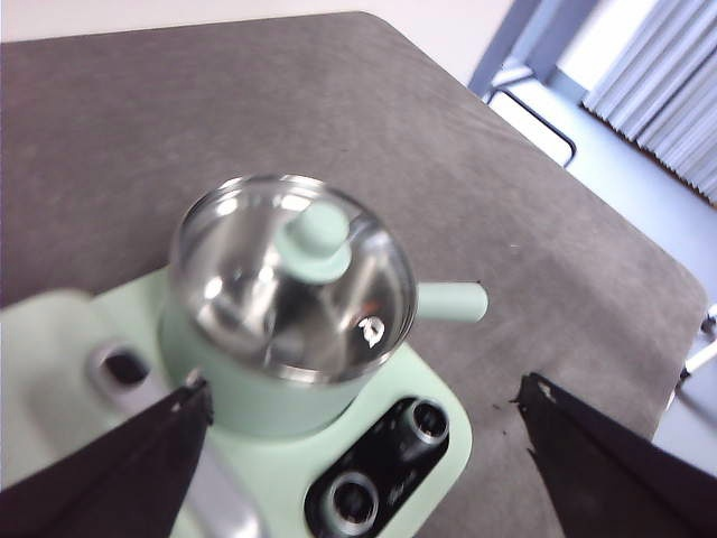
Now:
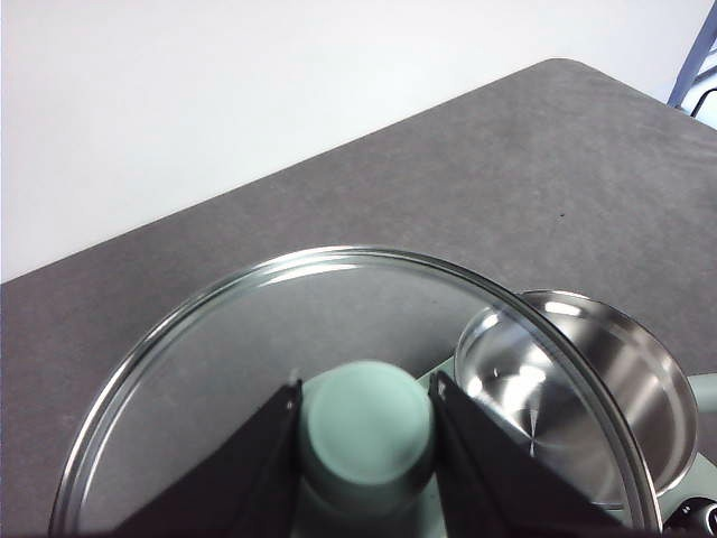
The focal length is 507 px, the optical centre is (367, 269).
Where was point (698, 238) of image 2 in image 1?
[457, 190]
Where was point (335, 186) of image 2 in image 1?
[95, 73]
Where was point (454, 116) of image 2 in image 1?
[252, 35]
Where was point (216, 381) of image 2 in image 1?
out of view
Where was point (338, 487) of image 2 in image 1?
moved
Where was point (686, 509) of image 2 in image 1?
[400, 406]
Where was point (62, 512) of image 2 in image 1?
moved
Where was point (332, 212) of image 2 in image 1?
[85, 99]
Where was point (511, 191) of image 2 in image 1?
[299, 119]
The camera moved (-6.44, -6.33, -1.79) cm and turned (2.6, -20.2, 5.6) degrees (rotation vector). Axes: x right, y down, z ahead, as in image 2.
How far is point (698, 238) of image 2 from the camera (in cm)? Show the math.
Same point in image 1: (457, 190)
Lens distortion: small
With the camera's turn undone = (457, 190) rotated by (-2.6, 20.2, -5.6) degrees = (652, 186)
Shift in y = 186 - 238 = -52 px
Pixels from centre = 186 - 269 = -83 px
Depth = (focal length × move down - pixels from centre × move ahead) / shift = (507 × (-6.33) - (-83) × (-1.79)) / (-52) = (-3209.31 - 148.57) / (-52) = -3357.88 / (-52) = 64.6 cm
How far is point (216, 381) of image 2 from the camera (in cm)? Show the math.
Same point in image 1: out of view, so can't triangulate
Depth ≈ 15.5 cm
